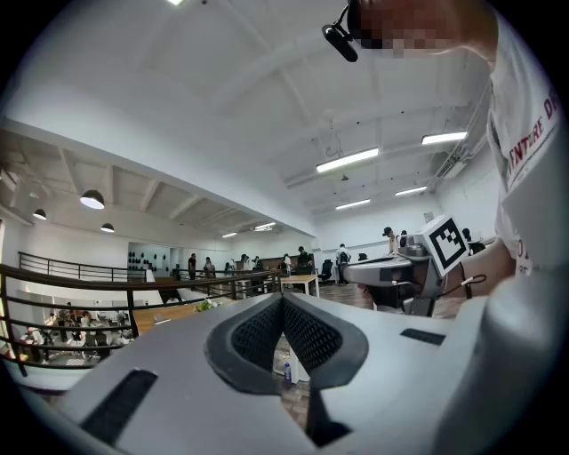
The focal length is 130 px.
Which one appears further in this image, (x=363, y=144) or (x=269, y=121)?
(x=363, y=144)

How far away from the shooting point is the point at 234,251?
21.429 ft

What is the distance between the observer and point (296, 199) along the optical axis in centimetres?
471.3

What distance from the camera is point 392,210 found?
4.881 meters

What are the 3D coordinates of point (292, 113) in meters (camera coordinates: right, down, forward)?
(0.204, -2.163, 2.079)

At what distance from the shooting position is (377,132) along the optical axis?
233.7cm

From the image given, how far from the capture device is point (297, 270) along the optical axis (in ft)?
12.457

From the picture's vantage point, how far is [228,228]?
6.685m

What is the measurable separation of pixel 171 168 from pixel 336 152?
3.317 metres

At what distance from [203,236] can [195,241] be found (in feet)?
1.526

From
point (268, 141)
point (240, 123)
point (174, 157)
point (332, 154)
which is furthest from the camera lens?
point (332, 154)

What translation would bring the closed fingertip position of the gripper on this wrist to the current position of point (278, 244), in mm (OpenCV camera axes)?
(-189, 849, 6889)

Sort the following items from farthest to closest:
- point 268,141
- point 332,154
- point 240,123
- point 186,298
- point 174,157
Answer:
point 186,298, point 332,154, point 268,141, point 240,123, point 174,157

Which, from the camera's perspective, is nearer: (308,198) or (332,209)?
(308,198)

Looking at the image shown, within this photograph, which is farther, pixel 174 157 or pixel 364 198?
pixel 364 198

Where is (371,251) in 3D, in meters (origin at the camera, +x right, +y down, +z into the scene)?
(3.796, 0.999, 5.083)

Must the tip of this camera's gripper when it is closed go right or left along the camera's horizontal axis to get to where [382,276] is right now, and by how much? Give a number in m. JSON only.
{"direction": "right", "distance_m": 0.122}

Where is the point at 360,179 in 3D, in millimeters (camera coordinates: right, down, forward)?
(2630, -1638, 3998)

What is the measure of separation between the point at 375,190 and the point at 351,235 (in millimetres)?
2118

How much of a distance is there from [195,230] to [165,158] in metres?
5.837

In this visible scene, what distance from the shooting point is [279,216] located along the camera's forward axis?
3360 millimetres

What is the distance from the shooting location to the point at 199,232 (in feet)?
20.067

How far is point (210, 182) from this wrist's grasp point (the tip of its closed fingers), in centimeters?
206.6

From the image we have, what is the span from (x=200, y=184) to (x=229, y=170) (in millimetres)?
722

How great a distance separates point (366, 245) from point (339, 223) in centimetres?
155.6

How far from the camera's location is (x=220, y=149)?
2.021m

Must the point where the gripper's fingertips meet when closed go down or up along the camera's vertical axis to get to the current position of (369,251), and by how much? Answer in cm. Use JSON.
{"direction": "down", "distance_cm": 94.7}
